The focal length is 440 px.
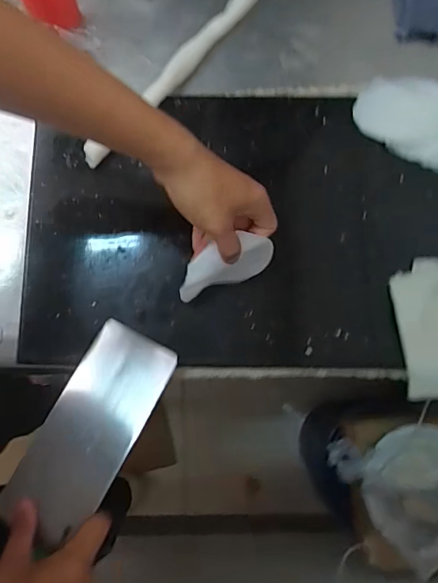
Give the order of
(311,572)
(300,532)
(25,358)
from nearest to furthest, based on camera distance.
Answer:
(25,358), (311,572), (300,532)

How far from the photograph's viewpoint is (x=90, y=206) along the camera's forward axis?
0.485 meters

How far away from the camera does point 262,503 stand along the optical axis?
4.710 feet

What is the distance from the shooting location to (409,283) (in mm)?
503

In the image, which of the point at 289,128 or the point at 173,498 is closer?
the point at 289,128

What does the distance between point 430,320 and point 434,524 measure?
684 millimetres

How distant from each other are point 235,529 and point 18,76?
4.199 ft

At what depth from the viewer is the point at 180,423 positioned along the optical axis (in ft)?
4.598

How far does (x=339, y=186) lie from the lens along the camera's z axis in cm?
51.1

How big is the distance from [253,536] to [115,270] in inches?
38.34

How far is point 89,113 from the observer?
0.927 feet

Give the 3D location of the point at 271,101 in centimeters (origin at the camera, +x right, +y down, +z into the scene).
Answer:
(6.2, -23.2, 51.7)

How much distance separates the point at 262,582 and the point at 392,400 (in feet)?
1.977

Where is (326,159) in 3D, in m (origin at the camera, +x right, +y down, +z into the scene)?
(0.123, -0.157, 0.514)

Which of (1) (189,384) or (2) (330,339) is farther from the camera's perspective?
(1) (189,384)

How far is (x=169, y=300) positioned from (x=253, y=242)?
119 millimetres

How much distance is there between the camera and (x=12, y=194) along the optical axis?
0.498 m

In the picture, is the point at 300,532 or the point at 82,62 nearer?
the point at 82,62

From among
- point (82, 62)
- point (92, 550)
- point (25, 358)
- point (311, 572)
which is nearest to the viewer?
point (82, 62)

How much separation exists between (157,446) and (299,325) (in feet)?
3.283

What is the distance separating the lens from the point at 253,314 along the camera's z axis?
0.497 meters

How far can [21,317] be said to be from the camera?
474 mm

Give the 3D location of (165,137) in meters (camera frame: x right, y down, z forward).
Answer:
(-0.040, -0.115, 0.313)
